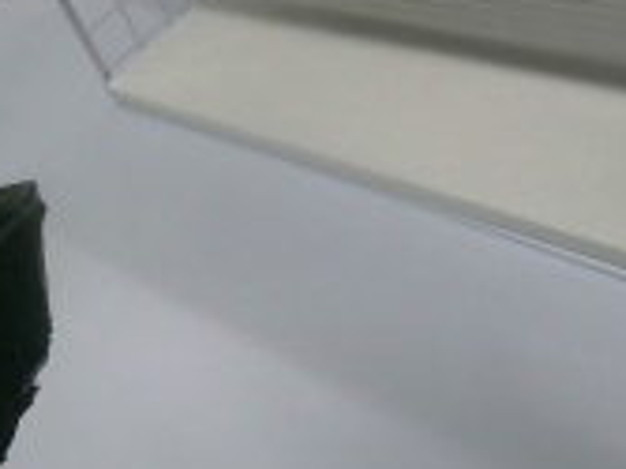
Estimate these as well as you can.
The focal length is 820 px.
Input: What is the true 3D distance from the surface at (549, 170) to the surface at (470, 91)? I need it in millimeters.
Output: About 62 mm.
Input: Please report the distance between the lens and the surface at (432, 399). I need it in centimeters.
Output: About 27.5 cm.
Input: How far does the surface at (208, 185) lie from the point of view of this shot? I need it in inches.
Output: About 15.1 in.
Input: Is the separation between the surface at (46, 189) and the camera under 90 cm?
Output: Yes.
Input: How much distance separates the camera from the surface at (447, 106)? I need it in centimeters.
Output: About 35.3 cm.
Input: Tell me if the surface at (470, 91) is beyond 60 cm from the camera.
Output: No.
